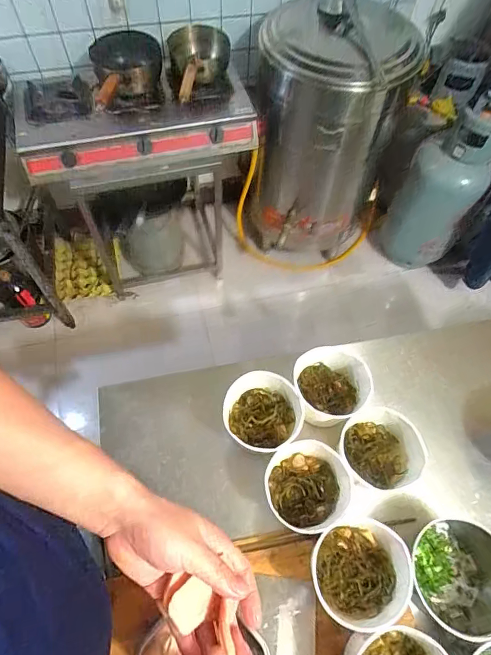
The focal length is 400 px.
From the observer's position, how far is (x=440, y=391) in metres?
0.70

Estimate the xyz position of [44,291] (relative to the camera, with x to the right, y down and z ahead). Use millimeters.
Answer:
(-744, -132, 1470)

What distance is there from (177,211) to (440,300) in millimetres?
1298

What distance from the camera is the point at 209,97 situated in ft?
4.12

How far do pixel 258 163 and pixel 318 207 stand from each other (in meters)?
0.28

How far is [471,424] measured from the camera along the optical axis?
2.210 ft

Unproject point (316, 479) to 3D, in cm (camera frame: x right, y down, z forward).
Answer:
(10.3, 22.2, 57.2)

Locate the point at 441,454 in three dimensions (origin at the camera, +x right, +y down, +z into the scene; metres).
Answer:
(0.319, 0.208, 0.640)

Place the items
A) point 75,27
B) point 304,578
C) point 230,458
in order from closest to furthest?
point 304,578 → point 230,458 → point 75,27

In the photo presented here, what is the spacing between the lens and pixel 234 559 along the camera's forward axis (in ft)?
1.24

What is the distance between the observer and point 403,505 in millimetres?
590

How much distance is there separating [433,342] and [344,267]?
45.63 inches

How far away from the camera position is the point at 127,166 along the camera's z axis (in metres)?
1.21

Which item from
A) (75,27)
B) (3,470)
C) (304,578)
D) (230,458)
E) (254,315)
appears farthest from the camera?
(254,315)

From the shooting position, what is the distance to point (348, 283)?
184.3cm

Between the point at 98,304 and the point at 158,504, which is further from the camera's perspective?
the point at 98,304

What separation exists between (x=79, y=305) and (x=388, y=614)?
1543 mm

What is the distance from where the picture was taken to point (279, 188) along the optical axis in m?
1.60

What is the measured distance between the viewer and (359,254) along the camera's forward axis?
71.79 inches

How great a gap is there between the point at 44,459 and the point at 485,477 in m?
0.64

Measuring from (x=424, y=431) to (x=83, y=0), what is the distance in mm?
1405

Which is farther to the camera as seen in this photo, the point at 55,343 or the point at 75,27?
the point at 55,343

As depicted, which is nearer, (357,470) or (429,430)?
(357,470)
